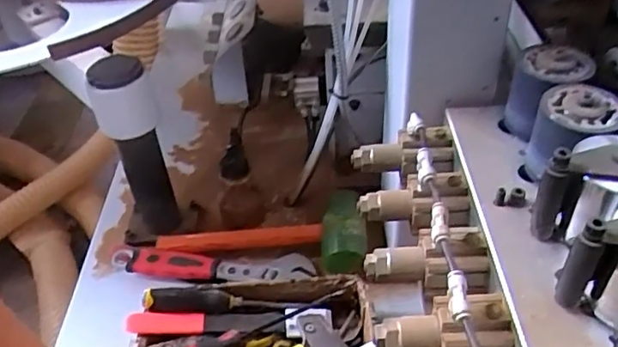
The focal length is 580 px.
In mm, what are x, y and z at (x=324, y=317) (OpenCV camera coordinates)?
(21, 186, 750)

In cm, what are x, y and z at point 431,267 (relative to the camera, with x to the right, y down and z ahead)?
(10.4, 8.0, 49.2)

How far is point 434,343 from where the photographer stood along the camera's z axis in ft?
1.47

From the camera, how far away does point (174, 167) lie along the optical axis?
1.06 meters

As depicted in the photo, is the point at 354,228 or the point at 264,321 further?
the point at 354,228

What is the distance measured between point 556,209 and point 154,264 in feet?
1.90

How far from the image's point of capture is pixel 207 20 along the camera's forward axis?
1449mm

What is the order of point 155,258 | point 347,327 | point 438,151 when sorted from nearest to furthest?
point 438,151
point 347,327
point 155,258

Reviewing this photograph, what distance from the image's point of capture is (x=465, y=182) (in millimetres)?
553

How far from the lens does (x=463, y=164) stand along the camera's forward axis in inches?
22.49

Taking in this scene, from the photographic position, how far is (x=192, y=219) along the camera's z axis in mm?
945

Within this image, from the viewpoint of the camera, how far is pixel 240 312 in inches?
29.40

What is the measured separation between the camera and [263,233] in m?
0.86

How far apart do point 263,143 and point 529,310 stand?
0.75m

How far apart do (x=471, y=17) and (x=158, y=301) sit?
50.1 cm

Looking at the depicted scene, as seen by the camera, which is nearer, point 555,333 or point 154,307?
point 555,333

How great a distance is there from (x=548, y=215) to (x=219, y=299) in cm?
42.9

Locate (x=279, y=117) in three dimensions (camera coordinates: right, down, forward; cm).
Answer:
(-5.4, -10.3, 106.0)

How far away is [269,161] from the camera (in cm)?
116.6

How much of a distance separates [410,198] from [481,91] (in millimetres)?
170

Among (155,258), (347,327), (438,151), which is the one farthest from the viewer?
(155,258)

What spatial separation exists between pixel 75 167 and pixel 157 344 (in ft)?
3.83

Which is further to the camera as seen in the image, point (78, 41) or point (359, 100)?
point (359, 100)
